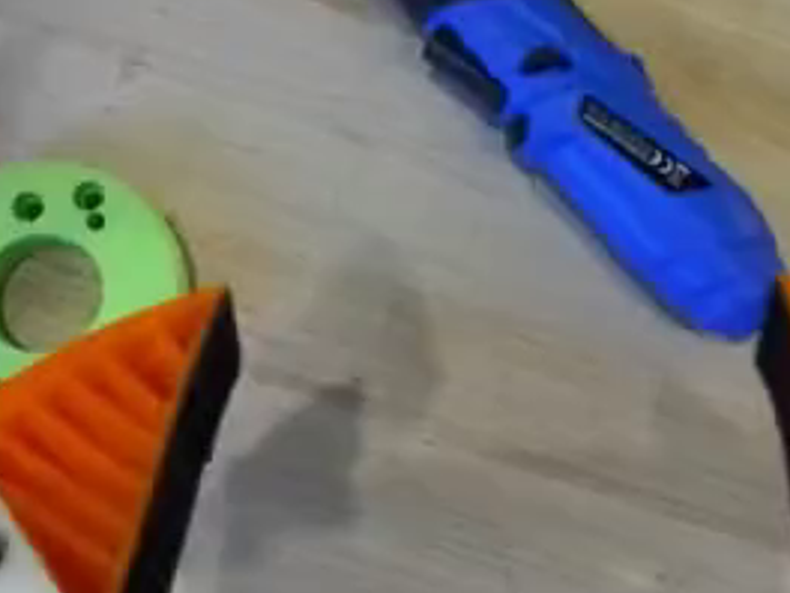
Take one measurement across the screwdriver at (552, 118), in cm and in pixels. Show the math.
Actual span ≈ 5.2 cm
Endpoints: (512, 157), (623, 51)
Apparent span = √((623 - 512)² + (157 - 51)²) = 153 px
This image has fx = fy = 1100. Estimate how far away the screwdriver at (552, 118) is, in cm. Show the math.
Distance = focal length × actual span / apparent span = 1100 × 5.2 / 153 = 37.4 cm
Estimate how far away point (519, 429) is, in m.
0.383
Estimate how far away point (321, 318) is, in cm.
38.1
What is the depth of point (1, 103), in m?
0.381
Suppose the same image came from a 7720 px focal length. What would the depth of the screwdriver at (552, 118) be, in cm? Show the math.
Distance = focal length × actual span / apparent span = 7720 × 5.2 / 153 = 262.4 cm
